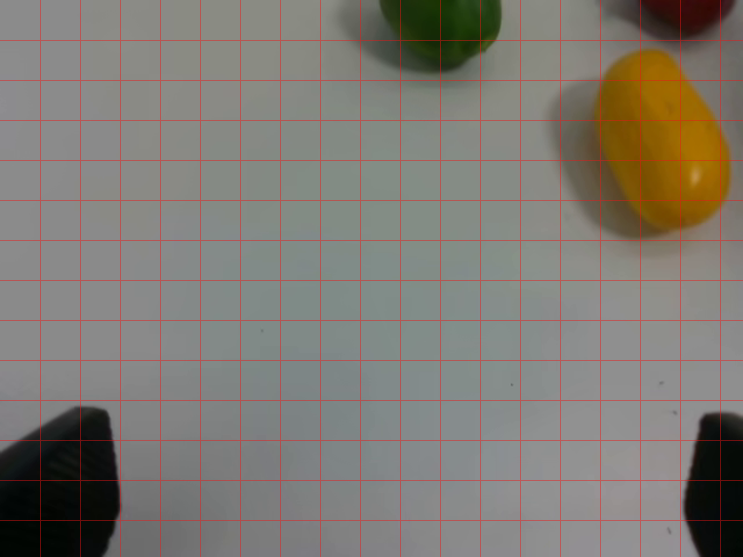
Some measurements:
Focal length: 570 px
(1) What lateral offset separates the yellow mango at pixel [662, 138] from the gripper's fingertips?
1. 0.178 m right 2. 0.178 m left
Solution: 1
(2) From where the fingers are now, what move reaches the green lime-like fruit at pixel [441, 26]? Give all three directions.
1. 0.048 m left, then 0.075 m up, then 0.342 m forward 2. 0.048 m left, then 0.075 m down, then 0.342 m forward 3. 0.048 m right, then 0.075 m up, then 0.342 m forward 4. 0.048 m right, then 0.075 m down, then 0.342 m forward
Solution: 3
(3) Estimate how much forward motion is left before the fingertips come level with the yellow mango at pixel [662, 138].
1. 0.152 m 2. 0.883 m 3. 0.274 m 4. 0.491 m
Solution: 3
